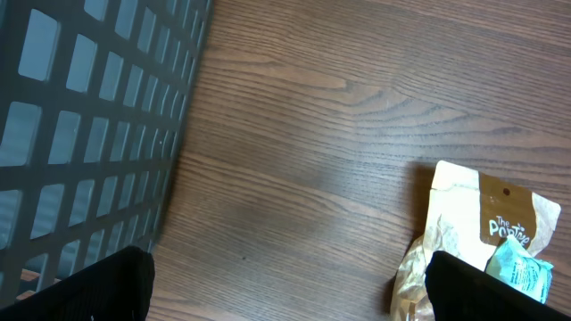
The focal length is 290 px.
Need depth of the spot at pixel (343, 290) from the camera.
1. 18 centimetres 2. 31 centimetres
2
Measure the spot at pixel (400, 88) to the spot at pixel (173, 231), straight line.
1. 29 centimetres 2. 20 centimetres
1
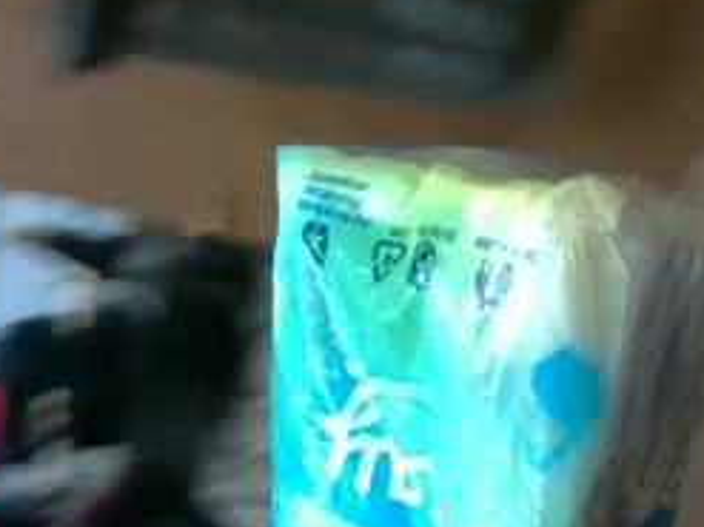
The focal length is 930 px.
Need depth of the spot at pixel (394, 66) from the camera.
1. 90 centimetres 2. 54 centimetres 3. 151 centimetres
2
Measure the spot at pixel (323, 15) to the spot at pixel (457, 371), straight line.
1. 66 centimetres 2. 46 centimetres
2
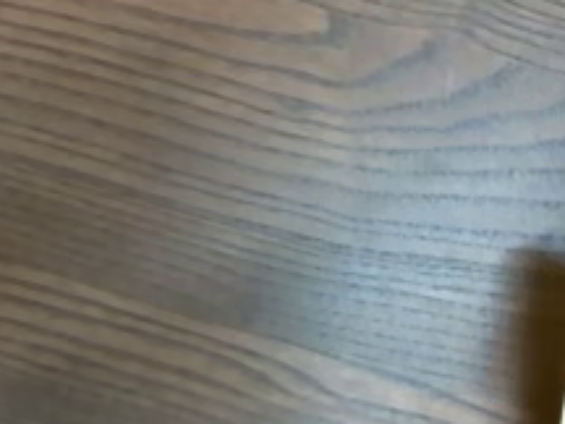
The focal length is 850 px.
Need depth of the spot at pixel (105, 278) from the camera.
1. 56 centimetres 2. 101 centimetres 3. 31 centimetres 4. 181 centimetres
3
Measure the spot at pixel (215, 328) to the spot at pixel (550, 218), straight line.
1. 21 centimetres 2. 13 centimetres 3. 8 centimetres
2
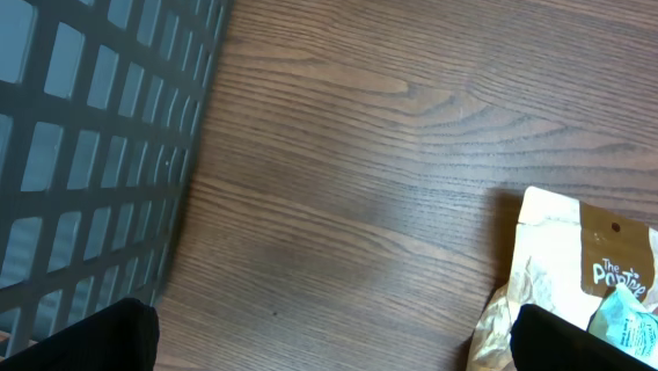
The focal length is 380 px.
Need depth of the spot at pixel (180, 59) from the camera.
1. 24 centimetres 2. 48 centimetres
1
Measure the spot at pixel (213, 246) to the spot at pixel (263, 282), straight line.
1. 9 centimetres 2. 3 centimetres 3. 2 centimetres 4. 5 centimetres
4
